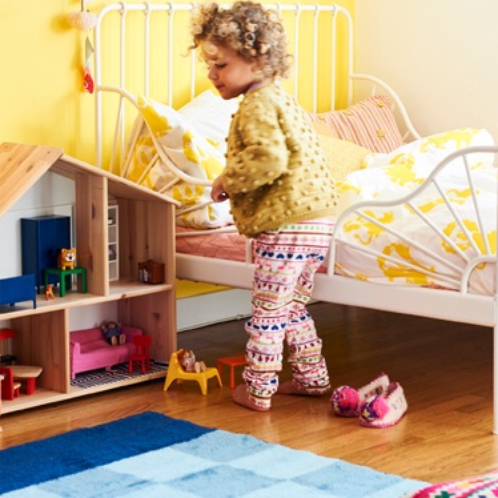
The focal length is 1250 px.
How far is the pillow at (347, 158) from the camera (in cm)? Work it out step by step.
Edge pixels: (323, 154), (370, 154)
Actual span across the view: about 13.6 cm
Span in the image = 370 - 323 = 47 px
Depth = focal length * actual span / span in the image = 1250 * 13.6 / 47 = 361.7 cm
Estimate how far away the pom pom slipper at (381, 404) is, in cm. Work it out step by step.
Edge pixels: (361, 422), (404, 392)
Actual span across the view: about 11.4 cm
Span in the image = sqrt((404 - 361)^2 + (422 - 392)^2) = 52 px
Depth = focal length * actual span / span in the image = 1250 * 11.4 / 52 = 274.0 cm
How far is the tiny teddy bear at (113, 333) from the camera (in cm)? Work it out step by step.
Edge pixels: (102, 334), (125, 334)
Actual span across the view: about 5.9 cm
Span in the image = 125 - 102 = 23 px
Depth = focal length * actual span / span in the image = 1250 * 5.9 / 23 = 320.7 cm
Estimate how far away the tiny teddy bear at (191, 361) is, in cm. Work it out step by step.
Edge pixels: (177, 350), (200, 372)
Actual span across the view: about 7.7 cm
Span in the image = sqrt((200 - 177)^2 + (372 - 350)^2) = 32 px
Depth = focal length * actual span / span in the image = 1250 * 7.7 / 32 = 300.8 cm
